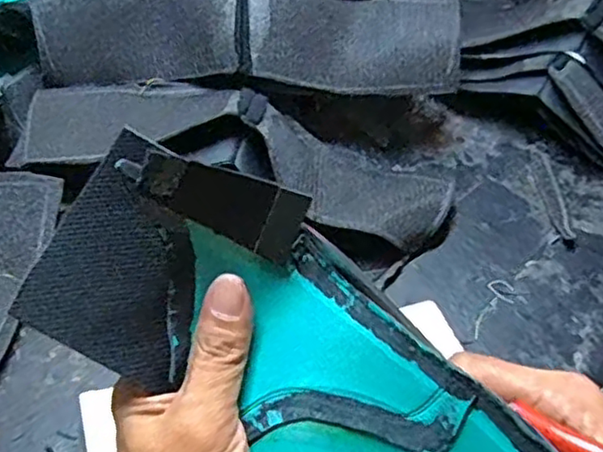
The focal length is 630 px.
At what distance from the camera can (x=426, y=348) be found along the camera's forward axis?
0.761 ft

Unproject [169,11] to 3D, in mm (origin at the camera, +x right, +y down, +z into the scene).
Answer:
(-102, -165, 473)

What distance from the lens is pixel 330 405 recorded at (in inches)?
9.28

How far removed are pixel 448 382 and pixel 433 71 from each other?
302mm

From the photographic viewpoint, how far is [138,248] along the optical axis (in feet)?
0.77

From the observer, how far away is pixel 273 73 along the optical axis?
18.03 inches

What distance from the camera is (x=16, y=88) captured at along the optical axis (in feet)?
1.63

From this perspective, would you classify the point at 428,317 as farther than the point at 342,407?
Yes

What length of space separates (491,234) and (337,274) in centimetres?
26.2

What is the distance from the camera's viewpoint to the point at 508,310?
436 mm

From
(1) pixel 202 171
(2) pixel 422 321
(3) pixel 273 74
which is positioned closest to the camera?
(1) pixel 202 171

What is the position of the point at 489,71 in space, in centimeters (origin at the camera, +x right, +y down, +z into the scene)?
(15.7, -13.0, 54.0)

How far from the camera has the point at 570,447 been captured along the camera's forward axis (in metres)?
0.23

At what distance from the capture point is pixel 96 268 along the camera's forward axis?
0.752 feet

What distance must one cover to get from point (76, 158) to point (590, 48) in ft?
1.28

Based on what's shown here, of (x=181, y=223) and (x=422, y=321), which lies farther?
(x=422, y=321)

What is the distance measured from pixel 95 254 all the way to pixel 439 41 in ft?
1.10

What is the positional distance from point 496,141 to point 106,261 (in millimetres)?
405

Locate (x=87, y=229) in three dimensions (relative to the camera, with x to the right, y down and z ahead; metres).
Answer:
(-0.080, 0.001, 0.229)

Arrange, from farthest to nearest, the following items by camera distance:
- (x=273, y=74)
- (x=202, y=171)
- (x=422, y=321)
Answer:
(x=273, y=74) > (x=422, y=321) > (x=202, y=171)

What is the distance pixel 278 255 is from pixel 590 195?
352 millimetres

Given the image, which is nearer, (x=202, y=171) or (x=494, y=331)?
(x=202, y=171)

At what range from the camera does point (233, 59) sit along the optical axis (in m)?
0.45
